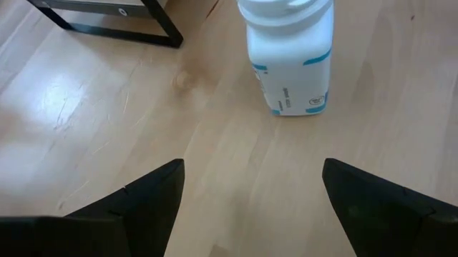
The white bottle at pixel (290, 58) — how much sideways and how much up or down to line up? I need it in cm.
1.4 cm right / 5.1 cm up
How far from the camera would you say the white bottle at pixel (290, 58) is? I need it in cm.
9.5 cm
